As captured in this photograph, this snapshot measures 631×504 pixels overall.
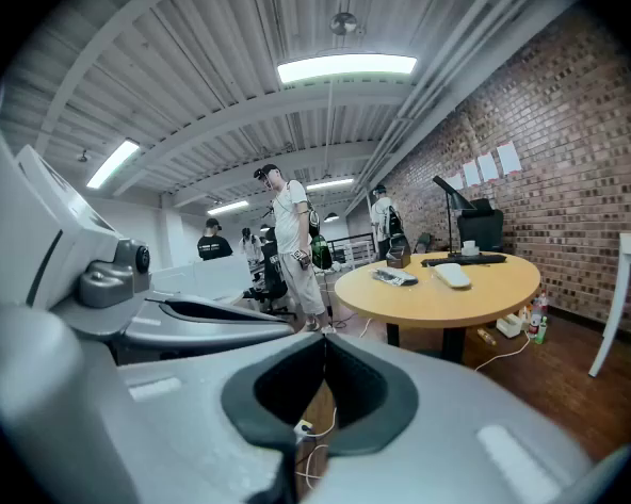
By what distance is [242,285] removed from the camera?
1.068 metres

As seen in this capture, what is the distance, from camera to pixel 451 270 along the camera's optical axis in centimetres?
52.2

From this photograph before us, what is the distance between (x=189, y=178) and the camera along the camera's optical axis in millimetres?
2986

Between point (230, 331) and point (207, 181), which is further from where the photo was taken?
point (207, 181)

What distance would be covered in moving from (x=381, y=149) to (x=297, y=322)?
11.472 feet

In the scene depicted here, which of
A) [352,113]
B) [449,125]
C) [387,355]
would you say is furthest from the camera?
[352,113]

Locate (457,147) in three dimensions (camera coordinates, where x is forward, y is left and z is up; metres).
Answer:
(1.434, -1.832, 1.388)

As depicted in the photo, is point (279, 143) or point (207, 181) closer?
point (279, 143)

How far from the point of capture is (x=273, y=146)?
2.843 meters

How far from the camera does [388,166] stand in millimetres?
3439

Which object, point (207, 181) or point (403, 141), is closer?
point (403, 141)

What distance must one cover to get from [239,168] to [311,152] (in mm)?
1633

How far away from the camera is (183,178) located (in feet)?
9.513

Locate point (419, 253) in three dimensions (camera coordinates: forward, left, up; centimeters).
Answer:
(278.8, -202.5, -1.6)

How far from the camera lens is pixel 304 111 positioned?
6.667ft

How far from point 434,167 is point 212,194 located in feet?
16.551

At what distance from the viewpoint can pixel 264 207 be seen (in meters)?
4.946

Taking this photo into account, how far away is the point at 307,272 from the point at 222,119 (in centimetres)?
219.7

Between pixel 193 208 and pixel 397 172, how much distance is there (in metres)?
5.537

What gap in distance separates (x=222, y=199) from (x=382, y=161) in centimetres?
462.7

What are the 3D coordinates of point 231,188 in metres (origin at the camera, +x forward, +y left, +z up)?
(3.943, 2.261, 1.717)

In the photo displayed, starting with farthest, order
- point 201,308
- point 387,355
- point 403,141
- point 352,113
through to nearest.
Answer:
point 403,141, point 352,113, point 201,308, point 387,355

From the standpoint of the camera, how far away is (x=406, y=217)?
10.570 feet
